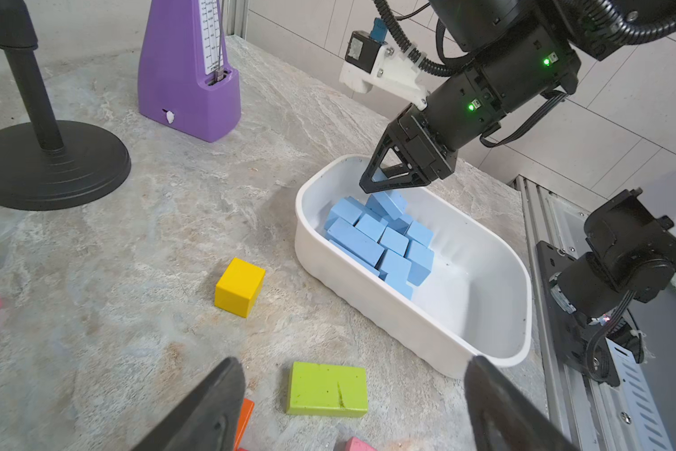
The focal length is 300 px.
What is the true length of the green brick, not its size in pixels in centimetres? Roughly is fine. 6
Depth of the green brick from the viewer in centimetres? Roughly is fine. 22
